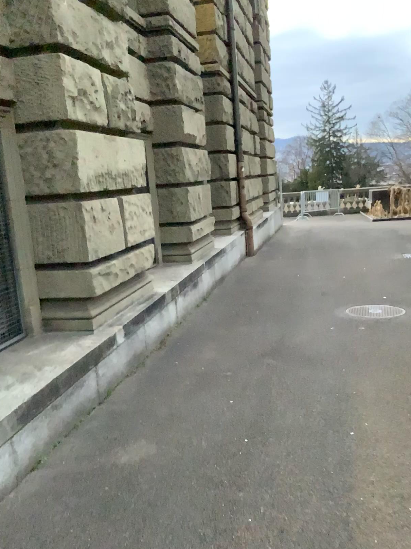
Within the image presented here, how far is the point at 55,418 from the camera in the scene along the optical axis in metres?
3.26

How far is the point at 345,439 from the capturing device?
10.4ft

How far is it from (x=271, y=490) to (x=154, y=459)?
2.32 feet

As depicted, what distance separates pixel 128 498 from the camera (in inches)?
104

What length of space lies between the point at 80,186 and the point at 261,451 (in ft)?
7.84

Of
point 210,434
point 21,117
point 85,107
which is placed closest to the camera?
point 210,434

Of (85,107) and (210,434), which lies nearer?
(210,434)

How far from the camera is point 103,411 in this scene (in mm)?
3695

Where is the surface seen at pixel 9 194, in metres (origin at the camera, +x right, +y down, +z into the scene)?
(-1.43, -0.58, 3.97)

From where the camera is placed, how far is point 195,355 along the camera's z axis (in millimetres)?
4857

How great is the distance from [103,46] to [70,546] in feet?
12.5

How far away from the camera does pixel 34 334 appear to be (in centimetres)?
414

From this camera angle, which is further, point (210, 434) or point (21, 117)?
point (21, 117)

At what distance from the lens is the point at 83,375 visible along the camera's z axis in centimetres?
369

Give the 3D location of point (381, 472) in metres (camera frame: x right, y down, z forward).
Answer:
(0.91, 1.02, 2.77)

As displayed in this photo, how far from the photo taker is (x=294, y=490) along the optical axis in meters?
2.66

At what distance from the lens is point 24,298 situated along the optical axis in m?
4.09

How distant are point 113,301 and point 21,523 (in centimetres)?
250

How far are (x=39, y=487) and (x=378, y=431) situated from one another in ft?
6.41

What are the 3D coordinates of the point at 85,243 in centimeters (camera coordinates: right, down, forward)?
(-92, -24, 417)

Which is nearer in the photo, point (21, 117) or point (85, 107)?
point (21, 117)

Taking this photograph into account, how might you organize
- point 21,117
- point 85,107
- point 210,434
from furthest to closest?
1. point 85,107
2. point 21,117
3. point 210,434

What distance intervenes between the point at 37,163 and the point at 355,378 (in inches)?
114
